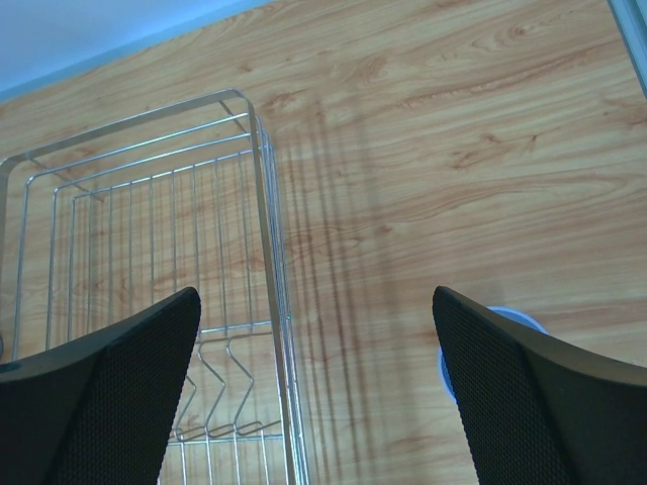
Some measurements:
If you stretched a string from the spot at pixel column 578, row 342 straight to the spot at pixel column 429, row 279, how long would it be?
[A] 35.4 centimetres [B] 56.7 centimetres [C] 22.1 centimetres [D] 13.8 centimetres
D

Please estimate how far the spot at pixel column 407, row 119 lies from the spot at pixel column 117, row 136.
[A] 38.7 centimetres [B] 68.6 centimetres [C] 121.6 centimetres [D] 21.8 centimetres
A

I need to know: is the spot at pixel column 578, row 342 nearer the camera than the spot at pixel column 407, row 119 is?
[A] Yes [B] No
A

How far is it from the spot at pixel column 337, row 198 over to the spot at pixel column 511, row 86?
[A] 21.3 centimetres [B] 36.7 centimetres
A

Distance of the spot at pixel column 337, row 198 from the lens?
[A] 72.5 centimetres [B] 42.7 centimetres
B

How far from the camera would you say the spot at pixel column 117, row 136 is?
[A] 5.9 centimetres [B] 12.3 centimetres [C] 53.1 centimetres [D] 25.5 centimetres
C

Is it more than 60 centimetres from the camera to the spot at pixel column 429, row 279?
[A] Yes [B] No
B

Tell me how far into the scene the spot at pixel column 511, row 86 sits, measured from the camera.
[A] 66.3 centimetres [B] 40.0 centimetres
B

